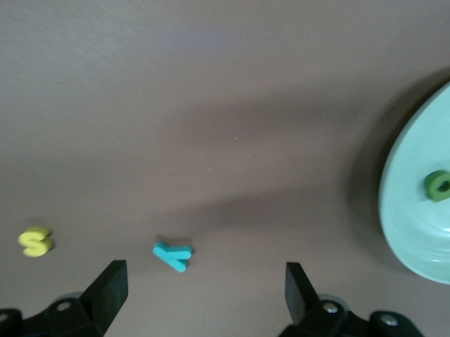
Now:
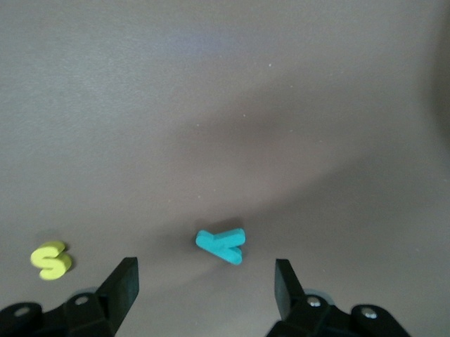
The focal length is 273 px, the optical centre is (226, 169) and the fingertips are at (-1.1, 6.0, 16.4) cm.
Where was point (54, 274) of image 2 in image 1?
[36, 253]
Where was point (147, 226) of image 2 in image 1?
[117, 231]
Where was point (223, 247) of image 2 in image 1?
[172, 258]
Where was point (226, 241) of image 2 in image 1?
[176, 254]
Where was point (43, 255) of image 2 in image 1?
[30, 237]
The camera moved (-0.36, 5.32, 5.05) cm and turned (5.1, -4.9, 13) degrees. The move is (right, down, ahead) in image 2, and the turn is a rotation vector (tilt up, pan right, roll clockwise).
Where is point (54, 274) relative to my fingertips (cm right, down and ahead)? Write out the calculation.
Same point in image 1: (36, 253)
Lens distortion: small
Corrected for the turn = (36, 253) rotated by (-5.1, 4.9, -13) degrees = (88, 313)
Shift in y = 313 - 274 = 39 px
Pixels from centre = 313 - 169 = 144 px
Depth = (focal length * move down - pixels from centre * move ahead) / shift = (273 * 5.32 - 144 * 5.05) / 39 = (1452.36 - 727.2) / 39 = 725.16 / 39 = 18.6 cm
Right of the camera ~ -11.9 cm
Down from the camera ~ 7.2 cm
Offset = (right, down, depth) - fingertips = (-11.9, 7.2, 18.6) - (-1.1, 6.0, 16.4) = (-10.8, 1.2, 2.2) cm
Between the fingers? no
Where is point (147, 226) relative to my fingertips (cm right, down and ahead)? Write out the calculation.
Same point in image 1: (117, 231)
Lens distortion: small
Corrected for the turn = (117, 231) rotated by (-5.1, 4.9, -13) degrees = (160, 275)
Shift in y = 275 - 226 = 49 px
Pixels from centre = 275 - 169 = 106 px
Depth = (focal length * move down - pixels from centre * move ahead) / shift = (273 * 5.32 - 106 * 5.05) / 49 = (1452.36 - 535.3) / 49 = 917.06 / 49 = 18.7 cm
Right of the camera = (x - centre x) * depth / focal length = (147 - 226) * 18.7 / 273 = -5.4 cm
Down from the camera = (y - centre y) * depth / focal length = (226 - 169) * 18.7 / 273 = 3.9 cm
Offset = (right, down, depth) - fingertips = (-5.4, 3.9, 18.7) - (-1.1, 6.0, 16.4) = (-4.3, -2.1, 2.3) cm
Between the fingers? no
